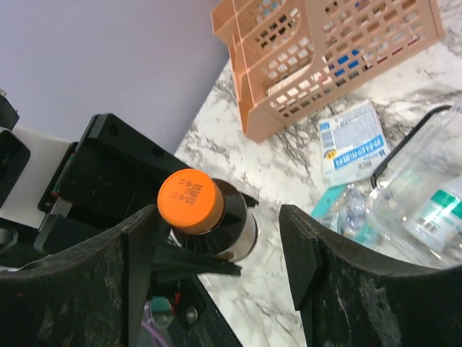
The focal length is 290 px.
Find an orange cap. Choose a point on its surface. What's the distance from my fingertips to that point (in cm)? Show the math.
Where the fingertips would meet: at (219, 209), depth ≈ 14.9 cm
Orange cap: at (189, 199), depth ≈ 12.5 cm
Forward = object depth − fingertip depth = 12.5 − 14.9 = -2.4 cm
Right of the fingertips ≈ -1.2 cm
Down from the fingertips ≈ -0.7 cm
Distance = √(forward² + right² + down²) = √((-2.4)² + (-1.2)² + (-0.7)²) = 2.8 cm
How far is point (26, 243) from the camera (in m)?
0.175
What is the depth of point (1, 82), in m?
0.506
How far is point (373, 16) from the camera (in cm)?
33.6
